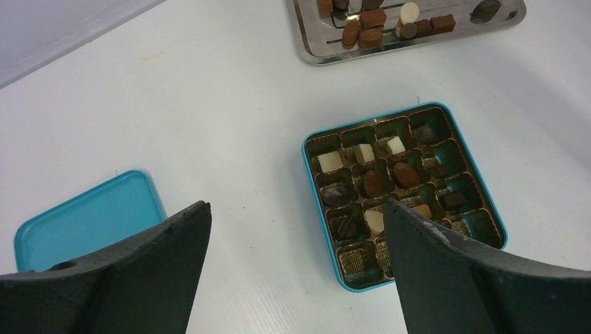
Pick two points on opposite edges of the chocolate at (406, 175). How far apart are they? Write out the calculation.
Real size ≈ 3.3 cm
Edge pixels: (400, 162), (412, 186)
Apparent size = √((412 − 400)² + (186 − 162)²) = 27 px
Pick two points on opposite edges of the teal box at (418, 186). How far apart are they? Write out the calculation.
Real size ≈ 18.3 cm
Edge pixels: (320, 217), (477, 169)
Apparent size = √((477 − 320)² + (217 − 169)²) = 164 px
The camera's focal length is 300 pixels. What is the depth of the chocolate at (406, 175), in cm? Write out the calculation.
Depth = focal length × real size / apparent size = 300 × 3.3 / 27 = 36.7 cm
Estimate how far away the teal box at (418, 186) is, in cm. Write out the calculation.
Depth = focal length × real size / apparent size = 300 × 18.3 / 164 = 33.5 cm
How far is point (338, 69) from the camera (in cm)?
44.5
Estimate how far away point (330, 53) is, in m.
0.453
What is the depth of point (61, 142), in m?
0.437
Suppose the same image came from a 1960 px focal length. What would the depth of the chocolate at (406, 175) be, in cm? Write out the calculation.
Depth = focal length × real size / apparent size = 1960 × 3.3 / 27 = 239.6 cm
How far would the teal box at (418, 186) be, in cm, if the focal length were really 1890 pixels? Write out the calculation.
Depth = focal length × real size / apparent size = 1890 × 18.3 / 164 = 210.9 cm
